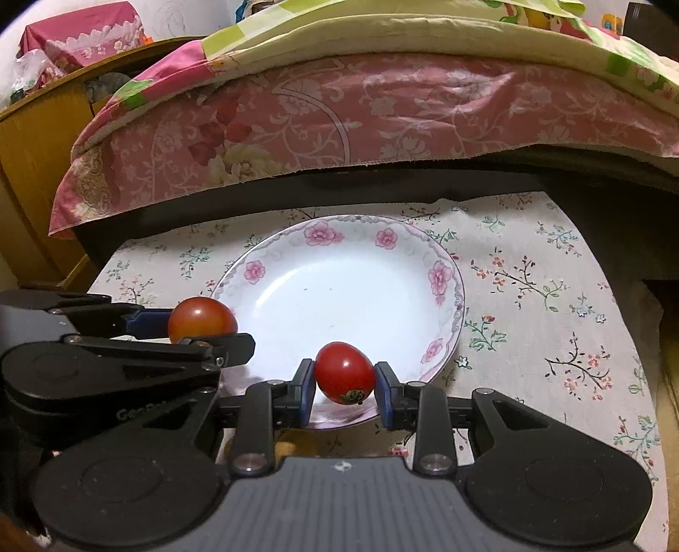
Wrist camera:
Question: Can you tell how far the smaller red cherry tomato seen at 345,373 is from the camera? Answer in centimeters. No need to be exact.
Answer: 13 cm from the camera.

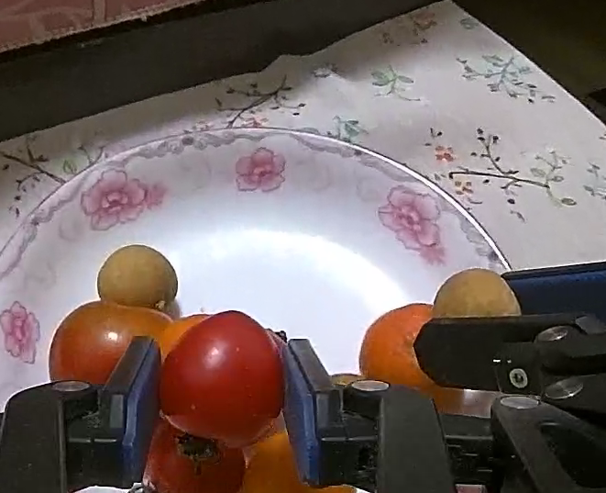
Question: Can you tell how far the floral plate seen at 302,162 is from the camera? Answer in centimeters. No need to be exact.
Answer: 26 cm from the camera.

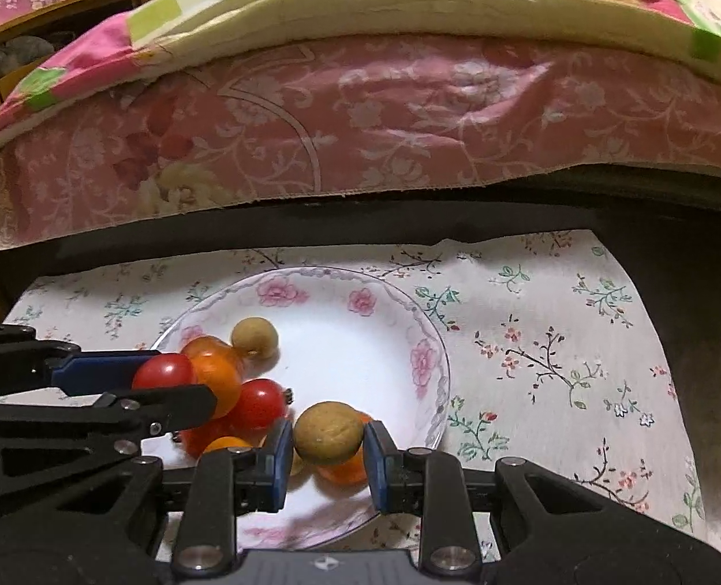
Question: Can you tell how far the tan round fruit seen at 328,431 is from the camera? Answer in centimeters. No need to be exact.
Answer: 13 cm from the camera.

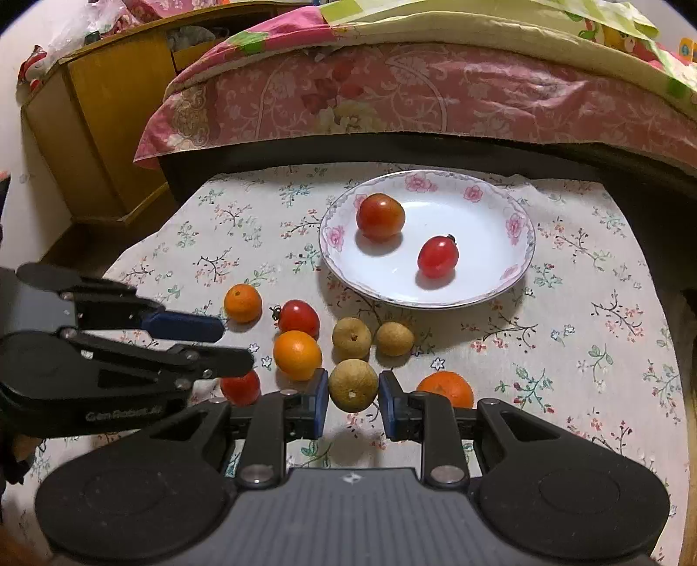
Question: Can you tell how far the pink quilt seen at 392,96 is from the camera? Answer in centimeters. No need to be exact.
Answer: 31 cm from the camera.

